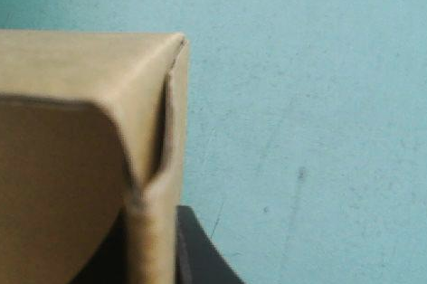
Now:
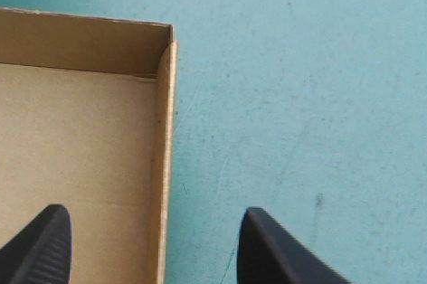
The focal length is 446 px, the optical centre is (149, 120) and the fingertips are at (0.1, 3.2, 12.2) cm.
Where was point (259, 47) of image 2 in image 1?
[249, 24]
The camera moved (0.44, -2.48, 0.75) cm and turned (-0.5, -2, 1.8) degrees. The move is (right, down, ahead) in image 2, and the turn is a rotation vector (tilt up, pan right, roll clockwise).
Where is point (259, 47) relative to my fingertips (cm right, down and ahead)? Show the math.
Match in image 1: (249, 24)
Lens distortion: small
Without the rotation = (249, 24) rotated by (0.5, 2, -1.8) degrees = (263, 16)
Disparity in y = 16 - 47 = -31 px
Pixels from centre = 16 - 120 = -104 px
Depth = (focal length × move down - pixels from centre × move ahead) / disparity = (446 × (-2.48) - (-104) × 0.75) / (-31) = (-1106.08 - (-78)) / (-31) = -1028.08 / (-31) = 33.2 cm
Right of the camera = (x - centre x) × depth / focal length = (259 - 149) × 33.2 / 446 = 8.2 cm
Down from the camera = (y - centre y) × depth / focal length = (47 - 120) × 33.2 / 446 = -5.4 cm
Offset = (right, down, depth) - fingertips = (8.2, -5.4, 33.2) - (0.1, 3.2, 12.2) = (8.1, -8.6, 21.0) cm
Between the fingers? no
